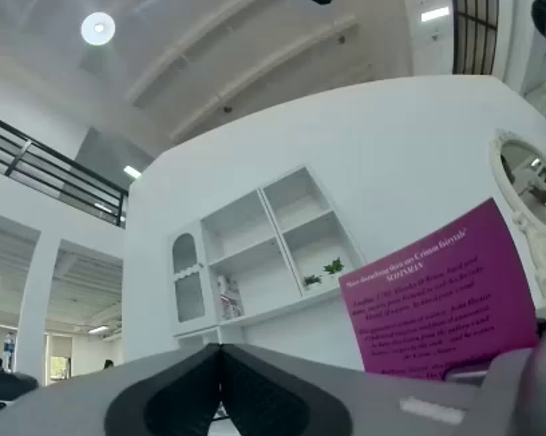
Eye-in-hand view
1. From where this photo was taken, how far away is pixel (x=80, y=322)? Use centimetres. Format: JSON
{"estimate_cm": 340.4}
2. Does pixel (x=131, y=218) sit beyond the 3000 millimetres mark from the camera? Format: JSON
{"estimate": false}
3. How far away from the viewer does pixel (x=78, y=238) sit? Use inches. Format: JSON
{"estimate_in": 56.7}
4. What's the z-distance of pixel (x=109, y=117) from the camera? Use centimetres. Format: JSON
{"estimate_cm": 292.6}
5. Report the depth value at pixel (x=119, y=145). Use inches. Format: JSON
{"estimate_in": 127.2}
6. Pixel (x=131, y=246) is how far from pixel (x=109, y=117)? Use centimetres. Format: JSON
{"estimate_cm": 300.1}
